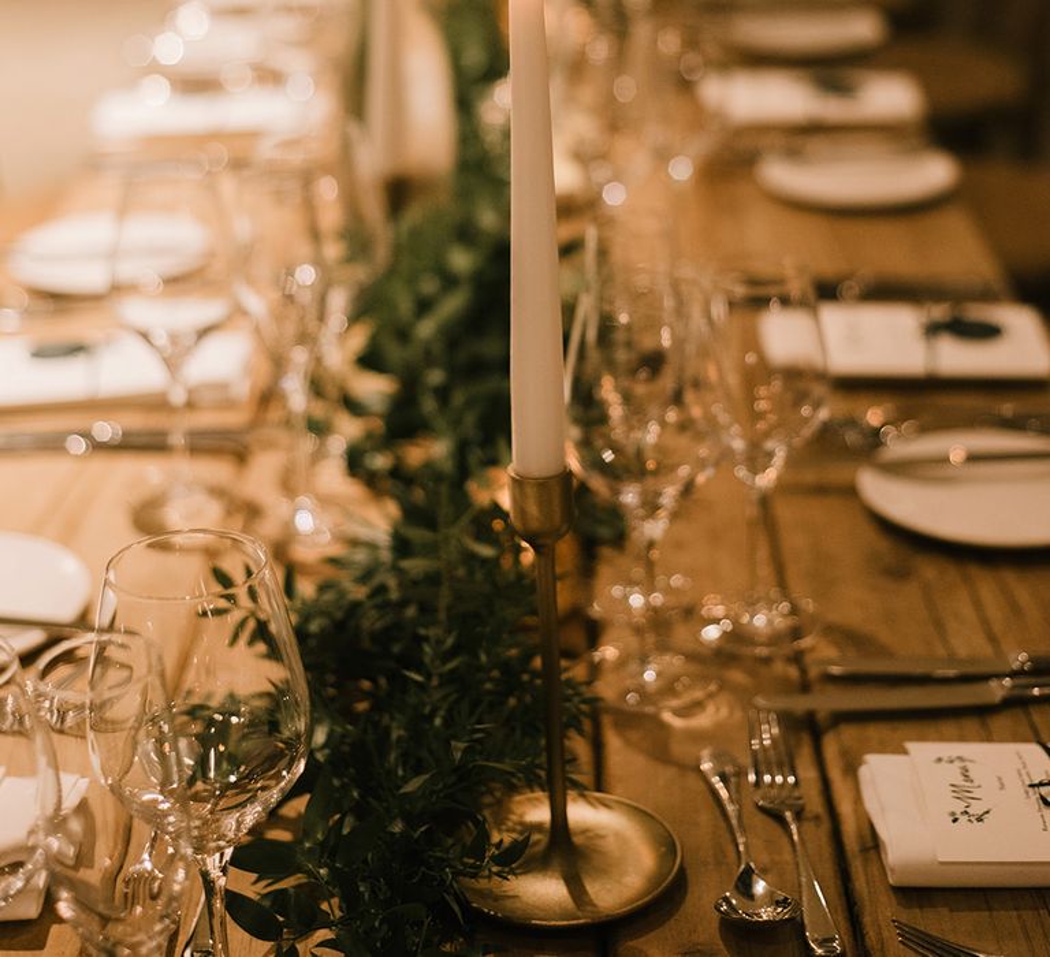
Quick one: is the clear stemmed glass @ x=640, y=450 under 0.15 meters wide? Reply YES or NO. YES.
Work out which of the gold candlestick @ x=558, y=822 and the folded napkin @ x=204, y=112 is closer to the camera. Looks like the gold candlestick.
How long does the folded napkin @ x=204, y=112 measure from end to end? close to 0.218 meters
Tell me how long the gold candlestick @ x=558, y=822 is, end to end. 0.191 meters end to end.
